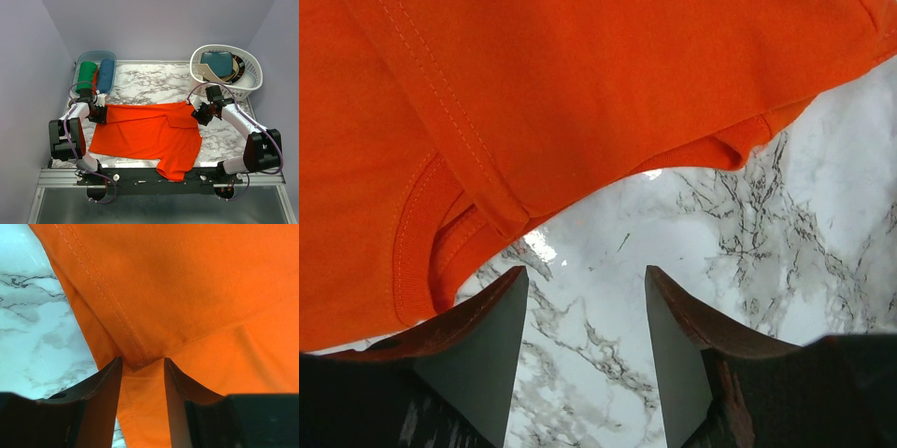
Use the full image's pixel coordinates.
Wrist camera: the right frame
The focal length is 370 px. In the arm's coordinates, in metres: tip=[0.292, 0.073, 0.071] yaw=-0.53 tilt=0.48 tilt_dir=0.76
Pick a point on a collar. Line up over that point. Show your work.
Collar: pixel (421, 252)
Spot straight below the gripper: (573, 220)
Gap right in the picture ≈ -0.078 m
Gap up in the picture ≈ -0.007 m
Picture right, in the arm's axes = (cos(yaw), sin(yaw)) = (cos(-0.53), sin(-0.53)) = (0.863, -0.506)
Picture up, in the arm's axes = (-sin(yaw), cos(yaw)) = (0.506, 0.863)
Move = gap right × picture right + gap up × picture up = -0.078 × (0.863, -0.506) + (-0.007) × (0.506, 0.863) = (-0.071, 0.033) m
Target = tip + move = (0.292, 0.073) + (-0.071, 0.033) = (0.221, 0.106) m
Length of the move = √((-0.071)² + 0.033²) = 0.078 m
Lined up before the move (within 0.02 m)? 0.078 ≥ 0.02, so no
